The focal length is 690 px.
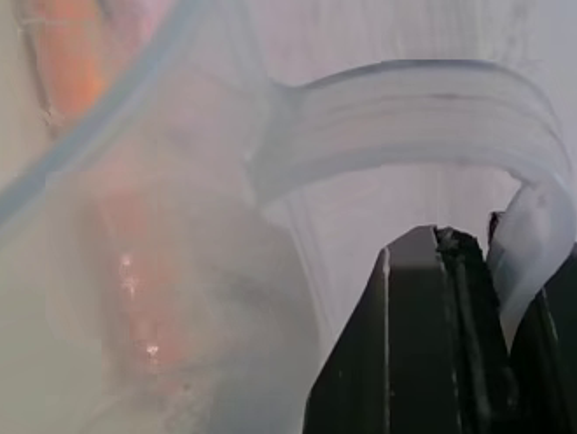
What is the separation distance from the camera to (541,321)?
0.211 ft

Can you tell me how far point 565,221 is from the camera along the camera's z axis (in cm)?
7.3

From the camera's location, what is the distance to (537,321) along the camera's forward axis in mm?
65

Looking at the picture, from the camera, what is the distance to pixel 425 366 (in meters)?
0.061

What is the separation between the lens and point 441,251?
0.244 feet

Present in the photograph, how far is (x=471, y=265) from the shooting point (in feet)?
0.240
